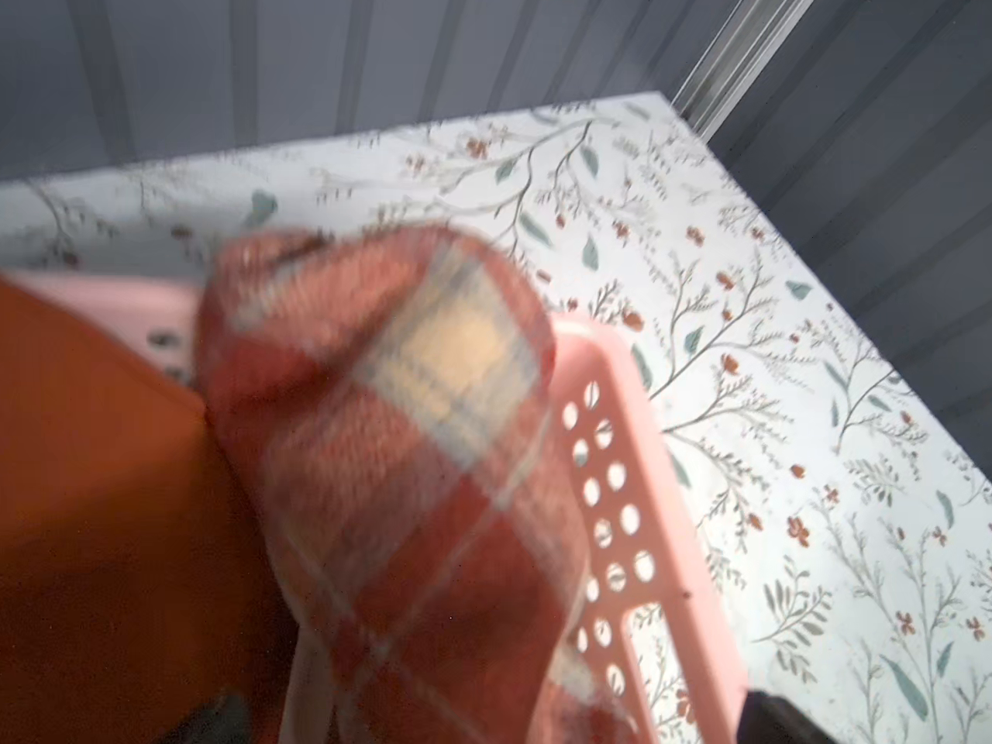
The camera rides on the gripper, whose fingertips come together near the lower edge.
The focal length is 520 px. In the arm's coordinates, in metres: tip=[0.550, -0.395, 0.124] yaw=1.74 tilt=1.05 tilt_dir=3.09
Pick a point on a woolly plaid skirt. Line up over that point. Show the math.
Woolly plaid skirt: at (411, 480)
Where the gripper would land: (469, 726)
Error right in the image: about -0.016 m
Error up in the image: about 0.043 m
Image right, in the arm's axes = (cos(yaw), sin(yaw)) = (cos(1.74), sin(1.74)) = (-0.168, 0.986)
Image up, in the arm's axes = (-sin(yaw), cos(yaw)) = (-0.986, -0.168)
Move = error right * image right + error up * image up = -0.016 * (-0.168, 0.986) + 0.043 * (-0.986, -0.168) = (-0.040, -0.023) m
New position = tip + move = (0.550, -0.395) + (-0.040, -0.023) = (0.510, -0.418) m
Length of the move = sqrt((-0.040)^2 + (-0.023)^2) = 0.046 m
Lined up before the move (within 0.02 m)? 0.046 >= 0.02, so no
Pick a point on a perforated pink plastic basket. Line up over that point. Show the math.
Perforated pink plastic basket: at (597, 343)
Where the gripper would land: (469, 726)
Error right in the image: about 0.051 m
Error up in the image: about 0.113 m
Image right, in the arm's axes = (cos(yaw), sin(yaw)) = (cos(1.74), sin(1.74)) = (-0.168, 0.986)
Image up, in the arm's axes = (-sin(yaw), cos(yaw)) = (-0.986, -0.168)
Move = error right * image right + error up * image up = 0.051 * (-0.168, 0.986) + 0.113 * (-0.986, -0.168) = (-0.120, 0.031) m
New position = tip + move = (0.550, -0.395) + (-0.120, 0.031) = (0.430, -0.364) m
Length of the move = sqrt((-0.120)^2 + 0.031^2) = 0.124 m
Lined up before the move (within 0.02 m)? 0.124 >= 0.02, so no
